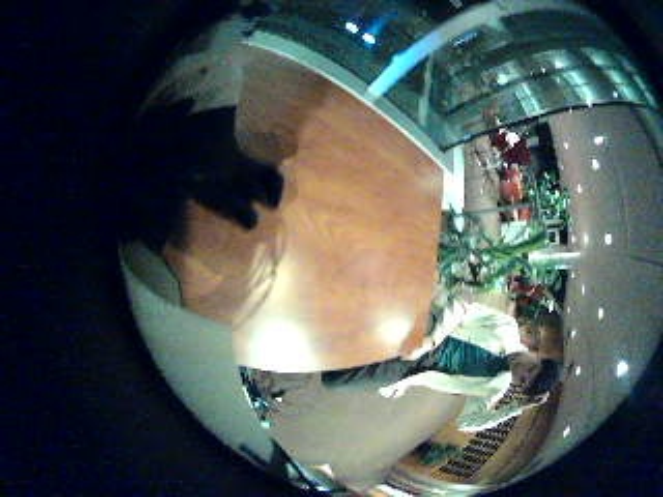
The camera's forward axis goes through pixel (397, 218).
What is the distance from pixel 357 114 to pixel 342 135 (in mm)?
82

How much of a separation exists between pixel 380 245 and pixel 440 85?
911 mm

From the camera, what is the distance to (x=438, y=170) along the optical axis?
0.534 m

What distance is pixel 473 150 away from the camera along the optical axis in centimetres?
311.6

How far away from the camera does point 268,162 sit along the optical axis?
19.9cm

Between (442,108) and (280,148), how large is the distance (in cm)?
98.4

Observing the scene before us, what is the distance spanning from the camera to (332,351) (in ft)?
0.744

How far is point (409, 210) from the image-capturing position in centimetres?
41.0

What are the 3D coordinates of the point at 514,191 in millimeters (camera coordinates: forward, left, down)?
(3898, -3473, -812)

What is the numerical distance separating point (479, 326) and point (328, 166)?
89.9 centimetres

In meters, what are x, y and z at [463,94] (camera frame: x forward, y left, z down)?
(0.695, -0.374, -0.714)

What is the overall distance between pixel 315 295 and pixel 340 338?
4.18 inches

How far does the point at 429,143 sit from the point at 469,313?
1080 millimetres

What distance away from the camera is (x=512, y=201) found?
3.976 m

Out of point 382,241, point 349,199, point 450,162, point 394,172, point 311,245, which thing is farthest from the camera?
point 450,162

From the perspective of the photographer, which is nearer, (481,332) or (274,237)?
(274,237)

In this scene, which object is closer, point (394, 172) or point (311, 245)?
point (311, 245)

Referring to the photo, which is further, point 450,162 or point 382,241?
point 450,162

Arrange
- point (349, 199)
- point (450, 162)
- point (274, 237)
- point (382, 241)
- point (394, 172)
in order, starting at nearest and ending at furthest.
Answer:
point (274, 237) < point (349, 199) < point (382, 241) < point (394, 172) < point (450, 162)

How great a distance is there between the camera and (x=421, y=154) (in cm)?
47.9

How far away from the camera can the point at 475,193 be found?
2914 mm

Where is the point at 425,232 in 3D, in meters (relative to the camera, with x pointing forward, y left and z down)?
(0.444, -0.081, 0.041)

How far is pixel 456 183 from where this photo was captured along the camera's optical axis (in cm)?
118.2
